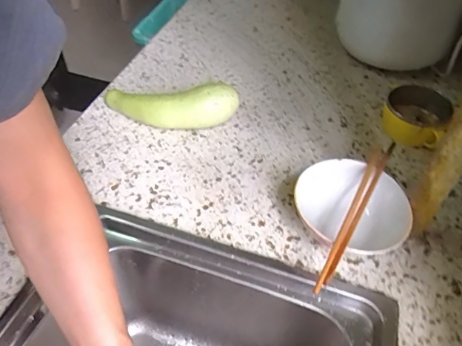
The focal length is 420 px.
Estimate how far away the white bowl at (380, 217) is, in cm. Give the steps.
Opposite edges: (295, 206), (410, 206)
Physical size ≈ 14.2 cm
Size in pixels = 410 - 295 = 115 px
Depth = focal length * physical size / size in pixels = 420 * 14.2 / 115 = 51.9 cm
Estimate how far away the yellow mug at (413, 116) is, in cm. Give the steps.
Opposite edges: (381, 114), (453, 114)
Physical size ≈ 11.1 cm
Size in pixels = 453 - 381 = 72 px
Depth = focal length * physical size / size in pixels = 420 * 11.1 / 72 = 64.8 cm
